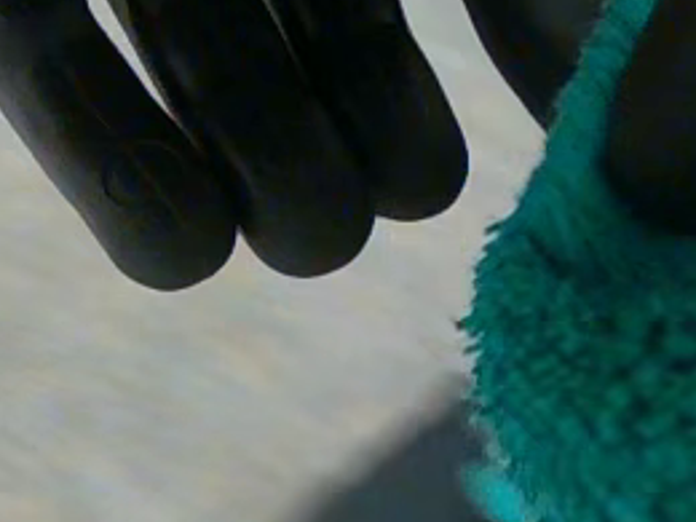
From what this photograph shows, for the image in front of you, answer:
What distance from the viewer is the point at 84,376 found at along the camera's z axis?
2.044 ft

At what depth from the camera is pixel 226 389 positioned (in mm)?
638

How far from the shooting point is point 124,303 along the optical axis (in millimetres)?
621

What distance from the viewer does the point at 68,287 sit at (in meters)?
0.61

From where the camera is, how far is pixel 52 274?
0.61 m

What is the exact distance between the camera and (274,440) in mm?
646

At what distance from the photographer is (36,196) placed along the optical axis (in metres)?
0.60

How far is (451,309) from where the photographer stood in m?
0.65

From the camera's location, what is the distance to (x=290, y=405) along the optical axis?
0.65 meters
